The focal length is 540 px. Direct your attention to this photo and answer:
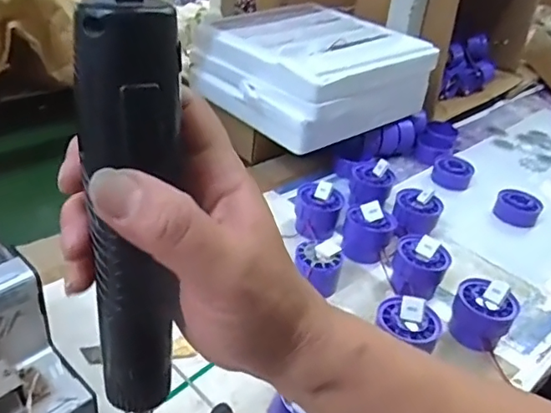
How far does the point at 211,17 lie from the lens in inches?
43.79

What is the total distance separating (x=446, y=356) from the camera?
52.3cm

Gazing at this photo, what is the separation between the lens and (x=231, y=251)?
0.642ft

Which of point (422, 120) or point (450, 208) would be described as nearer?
point (450, 208)

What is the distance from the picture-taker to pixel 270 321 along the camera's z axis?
210 mm

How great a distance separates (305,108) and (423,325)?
30.3 centimetres

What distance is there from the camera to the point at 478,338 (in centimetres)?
51.6

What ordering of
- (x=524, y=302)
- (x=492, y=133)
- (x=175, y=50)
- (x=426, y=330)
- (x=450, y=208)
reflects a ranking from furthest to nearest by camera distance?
(x=492, y=133) → (x=450, y=208) → (x=524, y=302) → (x=426, y=330) → (x=175, y=50)

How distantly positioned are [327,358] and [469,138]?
79.2 centimetres

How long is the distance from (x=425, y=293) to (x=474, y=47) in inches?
26.12

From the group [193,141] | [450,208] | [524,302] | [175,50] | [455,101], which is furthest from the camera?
[455,101]

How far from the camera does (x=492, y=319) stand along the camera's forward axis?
501 millimetres

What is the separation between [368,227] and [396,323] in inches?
5.49

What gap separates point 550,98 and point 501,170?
1.320 feet

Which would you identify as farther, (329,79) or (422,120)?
(422,120)

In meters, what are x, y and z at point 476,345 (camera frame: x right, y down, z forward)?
(0.190, 0.132, 0.520)

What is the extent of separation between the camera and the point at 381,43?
0.772 m

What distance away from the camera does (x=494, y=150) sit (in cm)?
90.7

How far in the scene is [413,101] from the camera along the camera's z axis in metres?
0.832

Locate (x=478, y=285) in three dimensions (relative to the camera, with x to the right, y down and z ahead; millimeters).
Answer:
(199, 77, 537)

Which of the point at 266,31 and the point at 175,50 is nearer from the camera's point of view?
the point at 175,50

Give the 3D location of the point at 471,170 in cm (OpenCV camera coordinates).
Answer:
(28.3, -5.2, 78.9)

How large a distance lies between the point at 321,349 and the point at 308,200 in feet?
1.332
